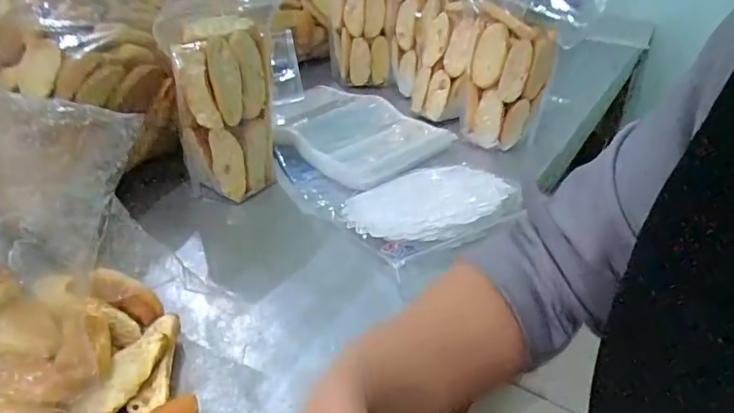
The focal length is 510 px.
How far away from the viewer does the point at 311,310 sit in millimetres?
492

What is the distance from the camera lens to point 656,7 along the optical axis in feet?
5.097

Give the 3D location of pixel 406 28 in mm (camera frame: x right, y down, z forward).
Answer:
(72, -324, 928)

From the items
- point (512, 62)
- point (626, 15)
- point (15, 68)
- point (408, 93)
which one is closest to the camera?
point (15, 68)

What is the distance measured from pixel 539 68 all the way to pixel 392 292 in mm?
407

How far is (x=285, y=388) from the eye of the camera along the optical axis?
0.410m

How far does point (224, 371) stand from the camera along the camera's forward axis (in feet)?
1.339

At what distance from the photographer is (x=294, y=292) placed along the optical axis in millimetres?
507

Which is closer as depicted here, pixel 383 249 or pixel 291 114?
pixel 383 249

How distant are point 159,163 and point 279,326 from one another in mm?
299

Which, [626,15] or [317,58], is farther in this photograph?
[626,15]

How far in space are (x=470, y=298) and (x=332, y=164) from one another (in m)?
0.412

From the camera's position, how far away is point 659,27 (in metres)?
1.580

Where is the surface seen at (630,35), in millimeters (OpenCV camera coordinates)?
(771, -500, 1497)

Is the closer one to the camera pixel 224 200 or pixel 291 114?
pixel 224 200

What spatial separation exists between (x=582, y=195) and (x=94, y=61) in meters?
0.493

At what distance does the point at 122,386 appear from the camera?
370mm

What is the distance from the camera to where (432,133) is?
752mm

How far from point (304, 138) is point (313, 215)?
149 mm

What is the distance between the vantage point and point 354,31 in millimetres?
1001

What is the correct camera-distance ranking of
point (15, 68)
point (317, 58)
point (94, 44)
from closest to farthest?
1. point (15, 68)
2. point (94, 44)
3. point (317, 58)

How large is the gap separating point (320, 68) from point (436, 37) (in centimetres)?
45.8

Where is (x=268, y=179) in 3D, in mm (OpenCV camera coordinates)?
(-132, -36, 689)
